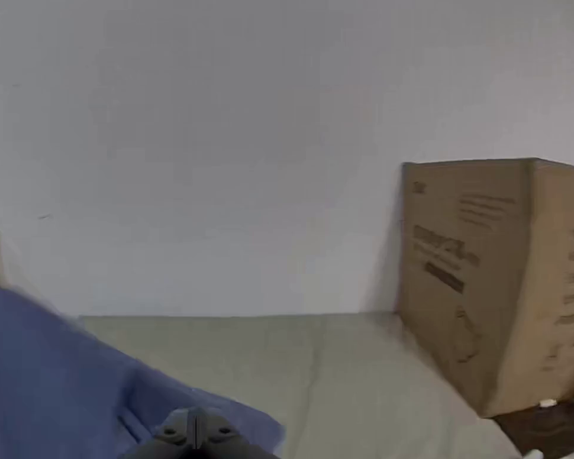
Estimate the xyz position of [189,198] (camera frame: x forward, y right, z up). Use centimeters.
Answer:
(105.6, -31.2, 10.5)

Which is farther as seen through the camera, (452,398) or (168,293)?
(168,293)

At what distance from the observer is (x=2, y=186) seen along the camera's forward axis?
3.224ft

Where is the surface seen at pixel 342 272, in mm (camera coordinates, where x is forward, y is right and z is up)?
(1128, 189, -139)

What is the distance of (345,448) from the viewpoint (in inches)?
19.75

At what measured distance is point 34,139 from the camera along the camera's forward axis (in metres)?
0.976

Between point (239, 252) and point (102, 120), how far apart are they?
657 mm

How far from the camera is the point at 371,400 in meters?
0.646

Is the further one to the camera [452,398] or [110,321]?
[110,321]

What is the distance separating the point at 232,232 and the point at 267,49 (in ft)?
2.007

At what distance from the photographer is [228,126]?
1037 mm

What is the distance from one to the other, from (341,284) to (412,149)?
1.675 feet

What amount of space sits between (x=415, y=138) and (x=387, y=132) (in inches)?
3.90

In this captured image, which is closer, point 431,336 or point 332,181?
point 431,336

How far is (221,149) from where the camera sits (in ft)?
3.427

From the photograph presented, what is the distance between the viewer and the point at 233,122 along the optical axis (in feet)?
3.399

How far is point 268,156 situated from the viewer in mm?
1059
